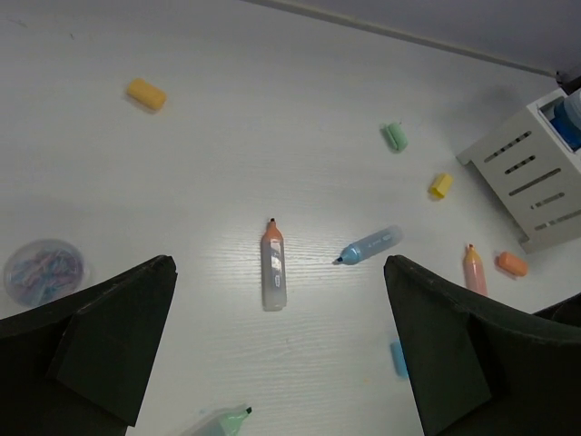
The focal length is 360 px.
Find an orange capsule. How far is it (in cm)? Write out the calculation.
Position in the image: (509, 262)
Edges: (498, 256), (527, 272)
Size in pixels = √((527 - 498)² + (272 - 256)²) = 33 px
Actual size ≈ 4.6 cm
Depth = focal length × actual size / size in pixels = 360 × 4.6 / 33 = 50.2 cm
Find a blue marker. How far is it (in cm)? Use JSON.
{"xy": [388, 238], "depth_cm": 45.2}
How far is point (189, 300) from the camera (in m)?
0.357
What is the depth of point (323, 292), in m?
0.408
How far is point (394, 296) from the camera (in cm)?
14.0
